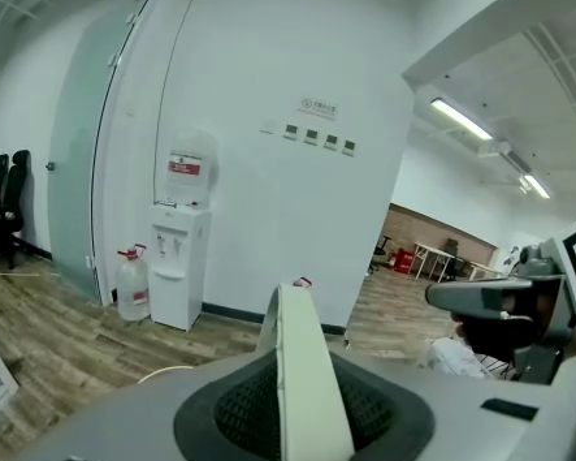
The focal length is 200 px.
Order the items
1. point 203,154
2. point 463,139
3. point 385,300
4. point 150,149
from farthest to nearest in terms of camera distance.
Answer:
point 463,139
point 385,300
point 150,149
point 203,154

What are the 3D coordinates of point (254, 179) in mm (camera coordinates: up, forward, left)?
(333, 1257, 217)

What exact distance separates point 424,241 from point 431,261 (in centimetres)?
52.0

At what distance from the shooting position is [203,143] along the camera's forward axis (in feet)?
3.32

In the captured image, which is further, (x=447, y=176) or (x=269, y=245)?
(x=447, y=176)

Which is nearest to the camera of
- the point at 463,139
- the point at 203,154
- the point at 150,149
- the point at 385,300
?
the point at 203,154

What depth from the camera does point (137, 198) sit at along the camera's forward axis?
3.963ft

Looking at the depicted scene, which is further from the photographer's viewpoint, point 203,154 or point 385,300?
point 385,300

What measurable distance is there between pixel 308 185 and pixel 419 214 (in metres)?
3.85

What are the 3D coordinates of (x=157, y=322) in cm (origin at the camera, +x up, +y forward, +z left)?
(-61.1, 114.2, 92.2)

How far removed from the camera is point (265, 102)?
3.814 ft

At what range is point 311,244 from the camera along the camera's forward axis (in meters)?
1.33

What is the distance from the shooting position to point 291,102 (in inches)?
45.90

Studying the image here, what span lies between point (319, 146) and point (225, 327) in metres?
1.42

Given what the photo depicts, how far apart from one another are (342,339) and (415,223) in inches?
144.61

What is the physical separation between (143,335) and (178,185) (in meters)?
0.97

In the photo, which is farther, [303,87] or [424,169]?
[424,169]

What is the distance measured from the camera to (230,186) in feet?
4.14

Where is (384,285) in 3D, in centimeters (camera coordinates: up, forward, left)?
(-88.5, 290.5, -158.4)

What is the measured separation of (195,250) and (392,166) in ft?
4.60

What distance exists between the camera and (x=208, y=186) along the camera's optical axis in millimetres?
1258

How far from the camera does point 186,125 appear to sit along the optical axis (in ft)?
3.85

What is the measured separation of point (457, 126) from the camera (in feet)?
9.46
